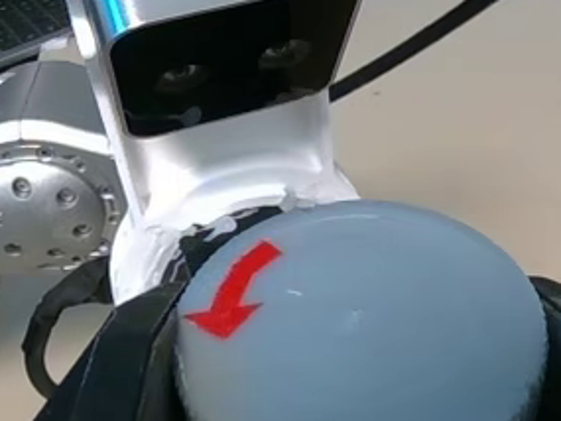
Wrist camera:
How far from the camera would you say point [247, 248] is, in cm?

about 11.5 cm

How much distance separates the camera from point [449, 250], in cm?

about 11.2 cm

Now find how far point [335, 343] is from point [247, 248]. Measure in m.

about 0.022 m

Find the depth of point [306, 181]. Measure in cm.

about 19.4 cm

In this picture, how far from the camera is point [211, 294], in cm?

about 10.8 cm

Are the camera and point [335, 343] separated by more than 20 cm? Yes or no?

no

